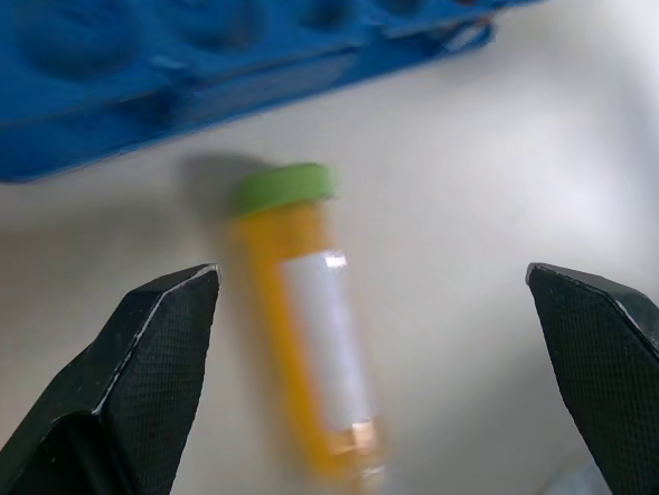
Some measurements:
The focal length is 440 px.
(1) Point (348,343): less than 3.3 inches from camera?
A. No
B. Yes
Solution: A.
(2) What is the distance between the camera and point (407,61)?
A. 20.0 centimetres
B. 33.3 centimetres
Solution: A.
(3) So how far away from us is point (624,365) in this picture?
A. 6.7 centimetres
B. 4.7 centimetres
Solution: A.
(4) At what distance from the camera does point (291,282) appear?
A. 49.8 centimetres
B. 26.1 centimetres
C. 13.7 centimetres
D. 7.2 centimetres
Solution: C.
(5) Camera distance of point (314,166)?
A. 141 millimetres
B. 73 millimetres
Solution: A.
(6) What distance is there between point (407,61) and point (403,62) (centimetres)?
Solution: 0.3 centimetres.
